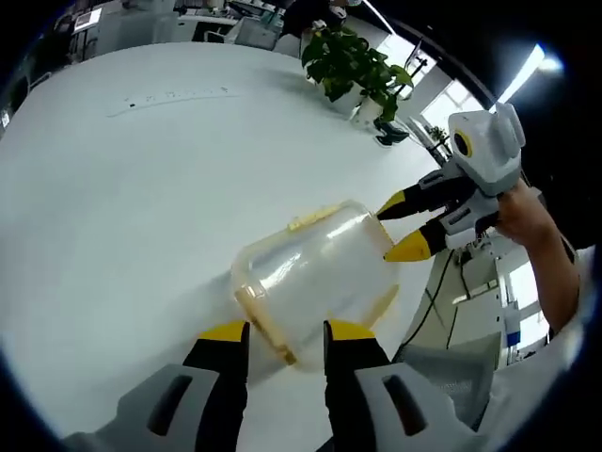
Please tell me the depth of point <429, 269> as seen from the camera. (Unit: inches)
14.9 in.
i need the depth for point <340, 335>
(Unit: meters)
0.090 m.
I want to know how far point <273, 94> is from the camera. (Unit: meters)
0.408 m.
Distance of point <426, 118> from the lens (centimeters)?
330.0 cm.
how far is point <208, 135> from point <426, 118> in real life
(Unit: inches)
194.5 in.
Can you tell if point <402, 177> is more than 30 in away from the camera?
No.
